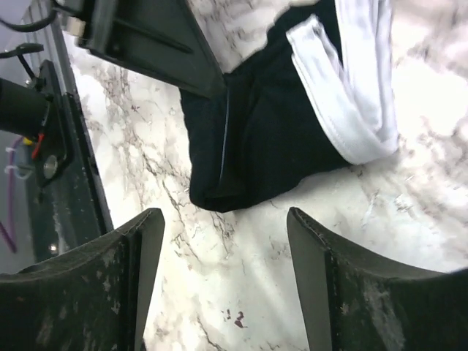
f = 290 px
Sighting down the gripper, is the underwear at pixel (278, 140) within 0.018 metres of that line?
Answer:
No
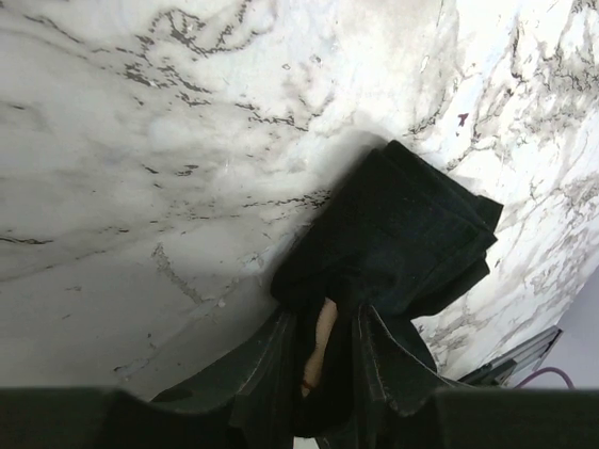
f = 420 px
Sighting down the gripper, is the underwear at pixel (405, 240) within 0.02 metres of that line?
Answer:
No
